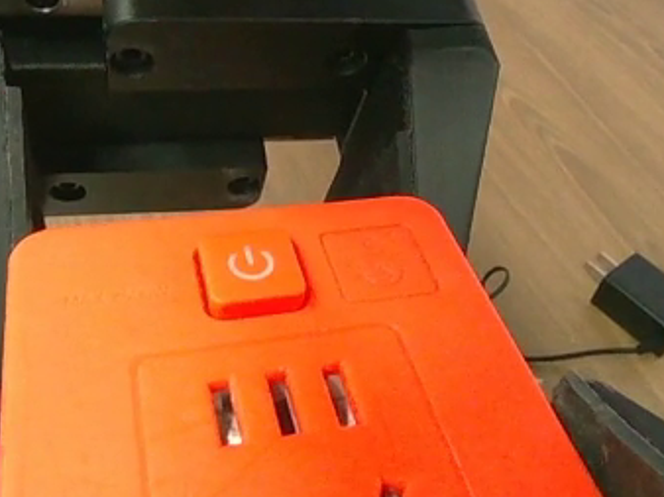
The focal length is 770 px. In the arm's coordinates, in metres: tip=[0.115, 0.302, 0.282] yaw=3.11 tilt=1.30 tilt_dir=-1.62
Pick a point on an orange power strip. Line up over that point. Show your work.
Orange power strip: at (279, 421)
Spot straight below the gripper: (279, 424)
Offset right in the image ≈ -0.001 m
Offset up in the image ≈ -0.008 m
Image right, in the arm's axes = (cos(yaw), sin(yaw)) = (cos(3.11), sin(3.11)) = (-1.000, 0.032)
Image up, in the arm's axes = (-sin(yaw), cos(yaw)) = (-0.032, -1.000)
Move = offset right × image right + offset up × image up = -0.001 × (-1.000, 0.032) + (-0.008) × (-0.032, -1.000) = (0.001, 0.008) m
New position = tip + move = (0.115, 0.302) + (0.001, 0.008) = (0.116, 0.310) m
Length of the move = √(0.001² + 0.008²) = 0.008 m
Lined up before moving (within 0.02 m)? 0.008 < 0.02, so yes
